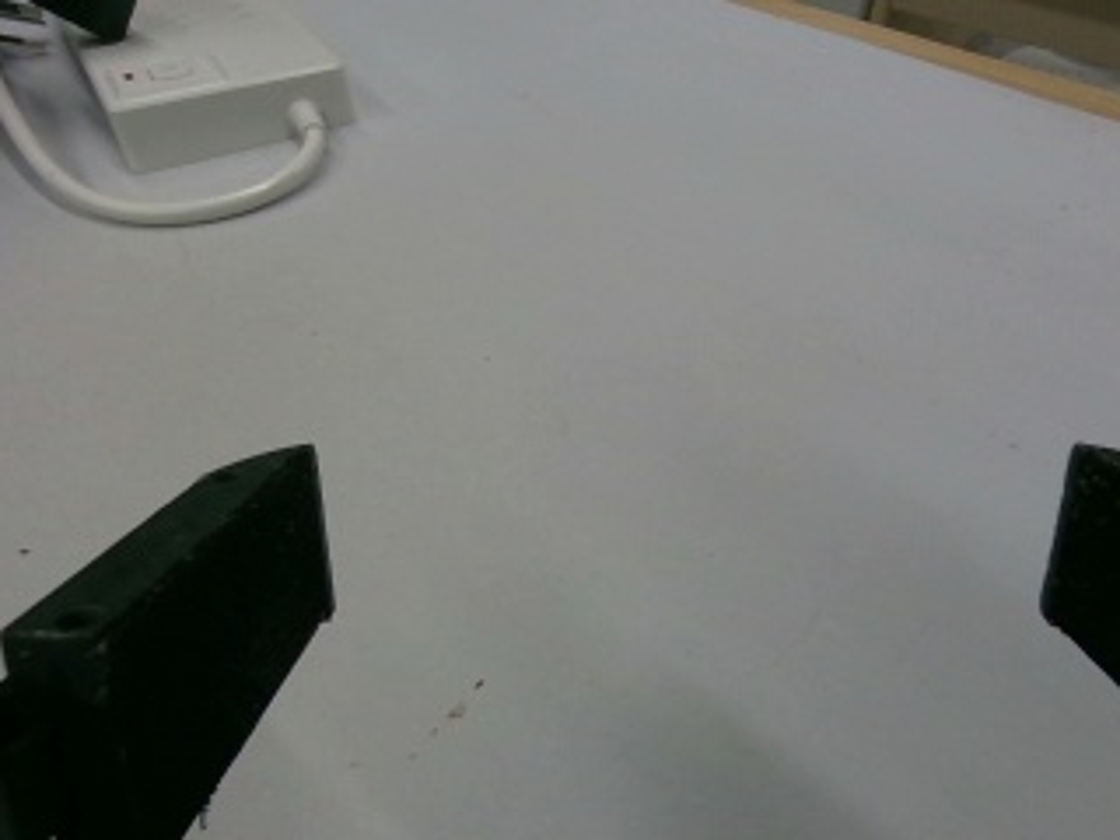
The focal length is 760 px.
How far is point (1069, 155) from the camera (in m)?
0.314
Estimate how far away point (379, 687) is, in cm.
14.6
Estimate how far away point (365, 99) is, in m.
0.329
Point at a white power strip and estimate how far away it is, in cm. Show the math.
Location: (215, 61)
Endpoints: (98, 99), (319, 44)
Span in pixels = √((319 - 98)² + (99 - 44)²) = 228 px
Actual span ≈ 8.3 cm
Depth = focal length × actual span / span in pixels = 760 × 8.3 / 228 = 27.7 cm
